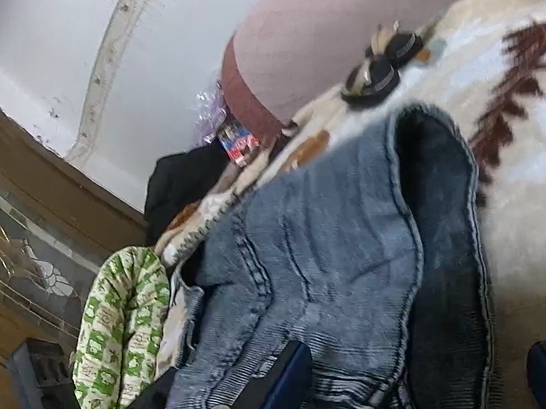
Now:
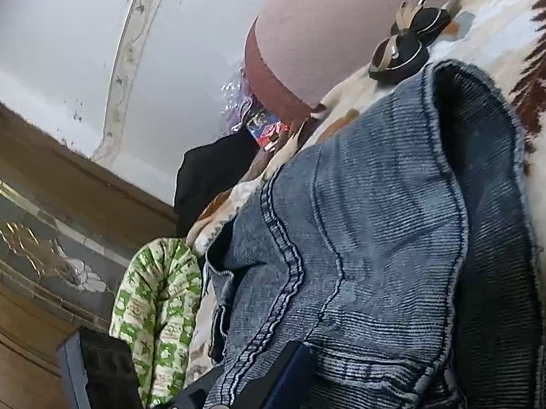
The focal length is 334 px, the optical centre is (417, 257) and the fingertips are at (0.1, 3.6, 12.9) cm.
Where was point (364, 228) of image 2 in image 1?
[329, 256]
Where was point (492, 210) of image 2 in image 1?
[446, 243]
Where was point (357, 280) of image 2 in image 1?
[322, 303]
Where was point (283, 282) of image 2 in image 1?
[252, 302]
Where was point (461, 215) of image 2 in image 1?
[417, 249]
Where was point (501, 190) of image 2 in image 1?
[454, 225]
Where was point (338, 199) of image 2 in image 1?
[306, 228]
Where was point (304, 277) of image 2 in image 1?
[272, 298]
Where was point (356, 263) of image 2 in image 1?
[321, 288]
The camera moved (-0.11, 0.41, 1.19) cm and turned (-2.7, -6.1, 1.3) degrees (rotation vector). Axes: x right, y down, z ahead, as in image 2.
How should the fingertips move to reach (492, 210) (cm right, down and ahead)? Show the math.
In image 1: (446, 243)
Lens distortion: small
Corrected for the turn = (446, 243) rotated by (2.7, 6.1, -1.3) degrees = (482, 226)
Disparity in y = 226 − 210 = 16 px
Pixels from centre = 226 − 257 = -31 px
Depth = (focal length × move down − pixels from centre × move ahead) ÷ disparity = (334 × 0.41 − (-31) × 1.19) ÷ 16 = (136.94 − (-36.89)) ÷ 16 = 173.83 ÷ 16 = 10.9 cm
Right of the camera = (x − centre x) × depth ÷ focal length = (492 − 417) × 10.9 ÷ 334 = 2.4 cm
Down from the camera = (y − centre y) × depth ÷ focal length = (210 − 257) × 10.9 ÷ 334 = -1.5 cm
Offset = (right, down, depth) − fingertips = (2.4, -1.5, 10.9) − (0.1, 3.6, 12.9) = (2.3, -5.1, -2.0) cm
Would closing now pinch that exact spot? no
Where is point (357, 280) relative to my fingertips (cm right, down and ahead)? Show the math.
In image 1: (322, 303)
Lens distortion: small
Corrected for the turn = (322, 303) rotated by (2.7, 6.1, -1.3) degrees = (361, 288)
Disparity in y = 288 − 280 = 8 px, too small to triangulate
Estimated depth ≈ 13.1 cm
Right of the camera = (x − centre x) × depth ÷ focal length = (357 − 417) × 13.1 ÷ 334 = -2.4 cm
Down from the camera = (y − centre y) × depth ÷ focal length = (280 − 257) × 13.1 ÷ 334 = 0.9 cm
Offset = (right, down, depth) − fingertips = (-2.4, 0.9, 13.1) − (0.1, 3.6, 12.9) = (-2.5, -2.7, 0.2) cm
Would closing now pinch that exact spot? no
